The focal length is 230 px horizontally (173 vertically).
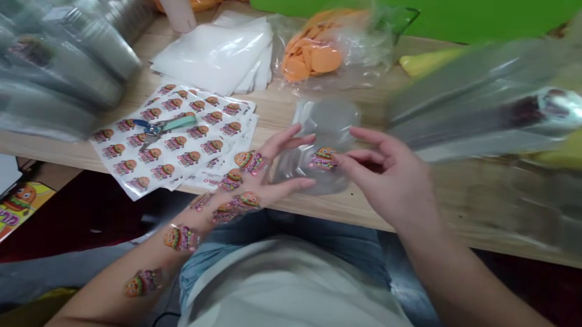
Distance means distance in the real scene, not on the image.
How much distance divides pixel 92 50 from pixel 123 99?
0.395ft

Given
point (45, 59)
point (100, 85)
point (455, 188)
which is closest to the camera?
point (45, 59)

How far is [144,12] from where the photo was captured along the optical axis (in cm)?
38.7

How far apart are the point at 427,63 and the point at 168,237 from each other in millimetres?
577

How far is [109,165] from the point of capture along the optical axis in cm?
34.0

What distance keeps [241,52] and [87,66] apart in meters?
0.276

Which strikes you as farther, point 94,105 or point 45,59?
point 94,105

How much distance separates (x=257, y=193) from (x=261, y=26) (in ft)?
1.539

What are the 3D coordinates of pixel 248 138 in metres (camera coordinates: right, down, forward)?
(-0.077, -0.059, 0.398)

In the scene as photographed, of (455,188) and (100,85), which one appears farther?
(455,188)

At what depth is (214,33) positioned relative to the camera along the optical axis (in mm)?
428

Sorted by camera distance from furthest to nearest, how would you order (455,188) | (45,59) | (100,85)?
(455,188) → (100,85) → (45,59)

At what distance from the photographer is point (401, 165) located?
0.777 ft

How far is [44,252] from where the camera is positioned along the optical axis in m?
0.641

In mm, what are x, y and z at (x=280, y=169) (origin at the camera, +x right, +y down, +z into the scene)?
(-17, 11, 319)

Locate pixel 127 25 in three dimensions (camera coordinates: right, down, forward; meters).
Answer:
(-0.335, -0.379, 0.364)

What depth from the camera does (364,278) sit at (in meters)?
0.444

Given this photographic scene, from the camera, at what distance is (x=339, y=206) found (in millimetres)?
405

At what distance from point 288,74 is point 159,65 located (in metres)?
0.272

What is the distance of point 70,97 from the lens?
0.279 meters

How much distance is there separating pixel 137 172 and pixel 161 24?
0.464m

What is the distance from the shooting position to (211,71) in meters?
0.406
